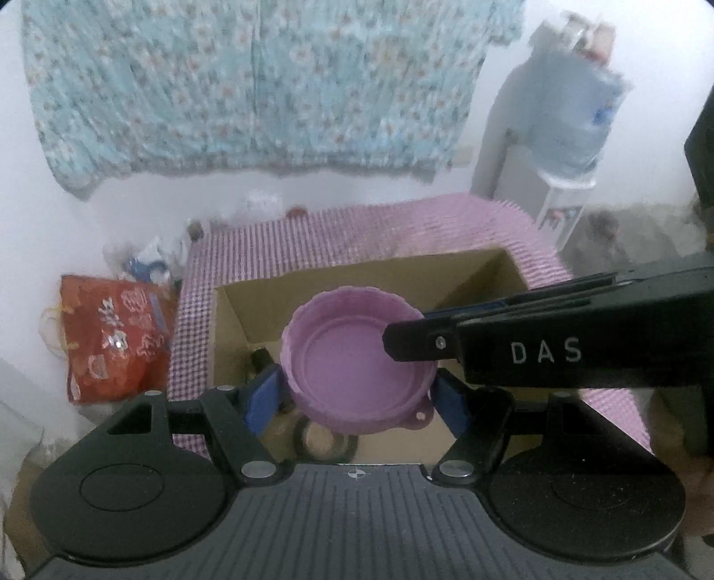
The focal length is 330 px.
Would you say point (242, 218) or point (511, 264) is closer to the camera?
point (511, 264)

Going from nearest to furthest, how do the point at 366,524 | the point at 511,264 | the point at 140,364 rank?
the point at 366,524, the point at 511,264, the point at 140,364

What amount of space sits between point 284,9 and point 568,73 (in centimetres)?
73.5

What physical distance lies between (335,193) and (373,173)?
0.437 ft

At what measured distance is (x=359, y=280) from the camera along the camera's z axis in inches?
12.82

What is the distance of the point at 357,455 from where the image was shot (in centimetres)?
29.2

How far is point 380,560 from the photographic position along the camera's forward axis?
38 mm

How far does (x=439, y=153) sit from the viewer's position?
95.1cm

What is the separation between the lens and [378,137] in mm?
870

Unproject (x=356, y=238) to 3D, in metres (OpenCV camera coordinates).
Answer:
(-0.002, -0.077, 0.471)

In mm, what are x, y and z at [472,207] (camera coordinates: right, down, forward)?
(189, -140, 521)

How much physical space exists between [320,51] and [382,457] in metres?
0.816

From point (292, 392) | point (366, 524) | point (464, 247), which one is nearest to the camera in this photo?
point (366, 524)

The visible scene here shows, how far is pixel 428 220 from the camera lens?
1.631 feet

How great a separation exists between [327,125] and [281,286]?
26.05 inches

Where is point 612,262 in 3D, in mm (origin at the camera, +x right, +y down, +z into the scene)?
(1075, -126, 1119)

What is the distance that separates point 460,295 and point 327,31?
0.678 metres

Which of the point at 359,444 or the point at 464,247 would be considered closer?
the point at 359,444

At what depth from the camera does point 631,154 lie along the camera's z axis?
1.073 meters

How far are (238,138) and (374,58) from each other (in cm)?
40.6

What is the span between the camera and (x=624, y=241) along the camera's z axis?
3.954ft

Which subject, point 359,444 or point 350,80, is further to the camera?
point 350,80

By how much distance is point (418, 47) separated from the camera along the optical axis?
0.679 metres
